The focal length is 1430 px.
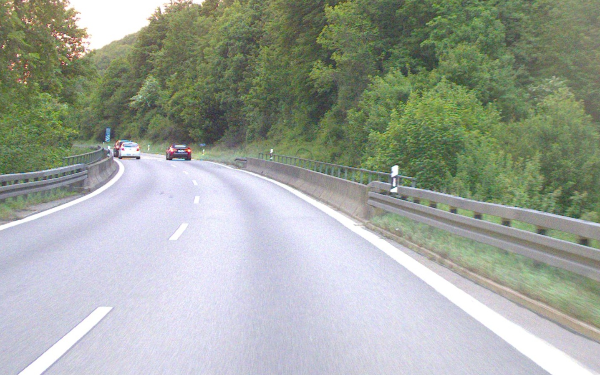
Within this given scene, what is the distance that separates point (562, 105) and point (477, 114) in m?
6.50

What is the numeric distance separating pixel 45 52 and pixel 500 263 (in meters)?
35.5

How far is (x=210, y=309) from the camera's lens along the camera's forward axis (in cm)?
1482

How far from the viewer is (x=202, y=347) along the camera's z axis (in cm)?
1183

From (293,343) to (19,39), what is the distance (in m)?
49.9

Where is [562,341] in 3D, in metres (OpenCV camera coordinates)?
(2.30, 1.34, 12.50)

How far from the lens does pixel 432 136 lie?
66.1 metres

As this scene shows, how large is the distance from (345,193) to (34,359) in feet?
109

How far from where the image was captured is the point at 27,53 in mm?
60608

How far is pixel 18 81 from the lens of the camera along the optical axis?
58582mm

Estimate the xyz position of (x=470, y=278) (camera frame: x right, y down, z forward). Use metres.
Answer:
(2.24, 1.18, 18.79)

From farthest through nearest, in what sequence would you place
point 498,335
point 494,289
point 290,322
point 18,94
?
point 18,94, point 494,289, point 290,322, point 498,335

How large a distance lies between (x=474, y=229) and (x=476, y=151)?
1805 inches

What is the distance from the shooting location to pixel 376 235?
2788 centimetres

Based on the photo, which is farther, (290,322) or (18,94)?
(18,94)

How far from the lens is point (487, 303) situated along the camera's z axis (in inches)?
620

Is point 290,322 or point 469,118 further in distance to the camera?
point 469,118

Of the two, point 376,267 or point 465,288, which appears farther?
point 376,267

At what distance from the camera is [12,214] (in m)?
34.7

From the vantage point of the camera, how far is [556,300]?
1469 centimetres

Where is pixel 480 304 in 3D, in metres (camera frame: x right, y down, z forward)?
(1.97, 1.27, 15.68)

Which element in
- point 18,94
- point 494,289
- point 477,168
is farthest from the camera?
point 477,168

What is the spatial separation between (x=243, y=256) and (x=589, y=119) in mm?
51750
